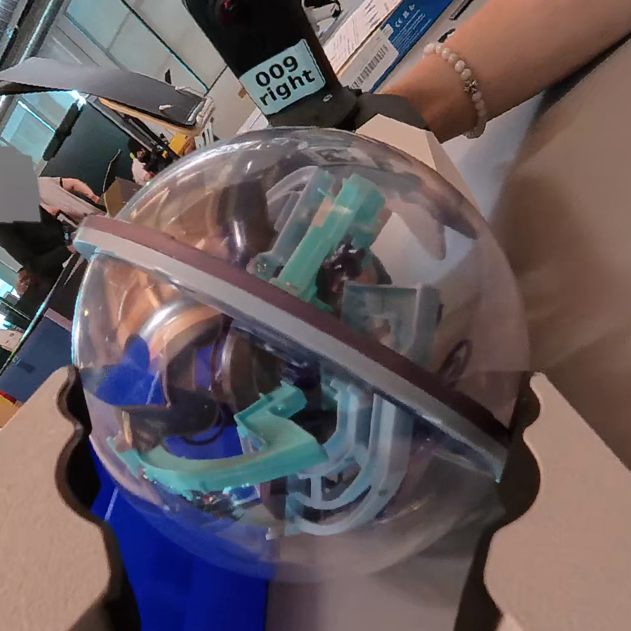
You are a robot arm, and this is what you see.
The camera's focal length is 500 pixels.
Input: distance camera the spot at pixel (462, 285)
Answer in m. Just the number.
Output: 0.14
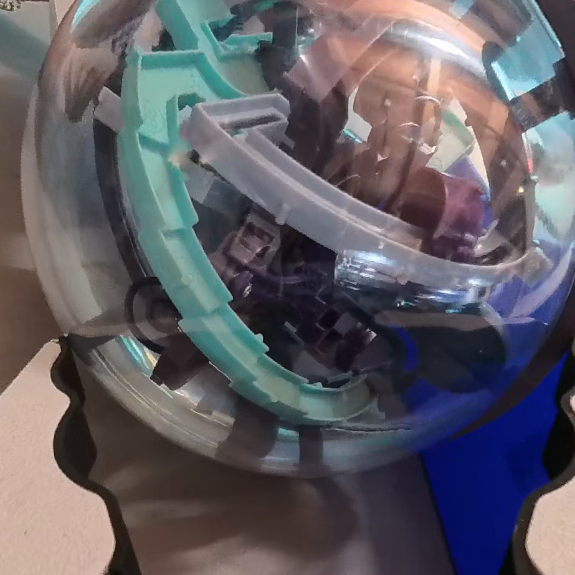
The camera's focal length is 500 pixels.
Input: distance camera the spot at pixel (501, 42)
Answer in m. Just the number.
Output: 0.12
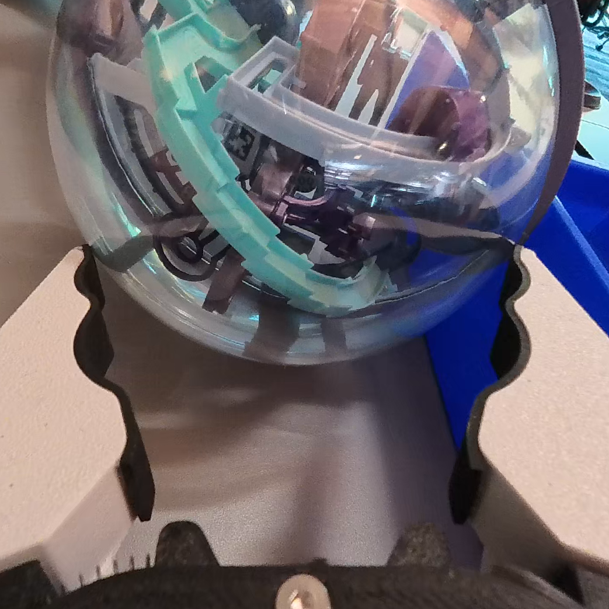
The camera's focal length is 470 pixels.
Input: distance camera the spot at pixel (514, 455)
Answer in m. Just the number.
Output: 0.07
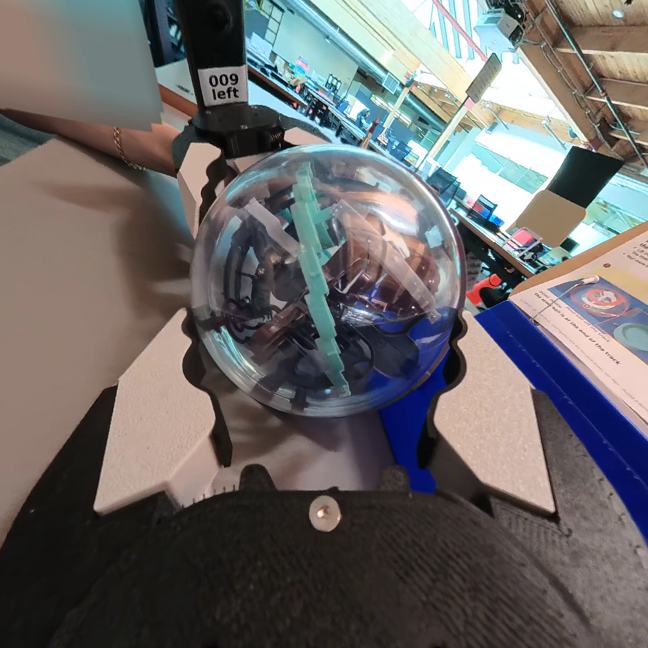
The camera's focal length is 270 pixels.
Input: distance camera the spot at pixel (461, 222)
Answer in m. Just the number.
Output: 2.14
